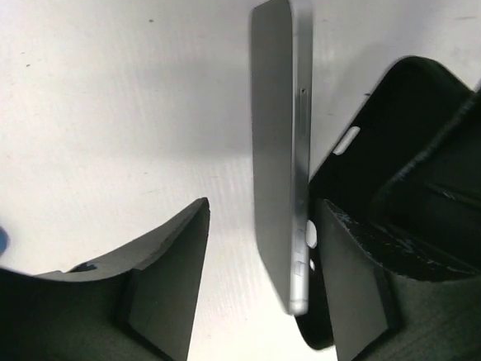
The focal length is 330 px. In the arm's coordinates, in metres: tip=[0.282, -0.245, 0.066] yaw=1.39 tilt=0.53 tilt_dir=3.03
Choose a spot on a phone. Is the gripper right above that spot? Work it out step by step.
Phone: pixel (281, 36)
Going straight down, the gripper lands at: (264, 183)
Offset right in the image ≈ 0.008 m
Offset up in the image ≈ 0.073 m
Image right, in the arm's axes = (cos(yaw), sin(yaw)) = (cos(1.39), sin(1.39)) = (0.180, 0.984)
Image up, in the arm's axes = (-sin(yaw), cos(yaw)) = (-0.984, 0.180)
Move = offset right · image right + offset up · image up = 0.008 · (0.180, 0.984) + 0.073 · (-0.984, 0.180) = (-0.070, 0.021) m
Target = tip + move = (0.282, -0.245) + (-0.070, 0.021) = (0.212, -0.224) m
Length of the move = √((-0.070)² + 0.021²) = 0.073 m
Lined up (within 0.02 m)? 0.073 ≥ 0.02, so no
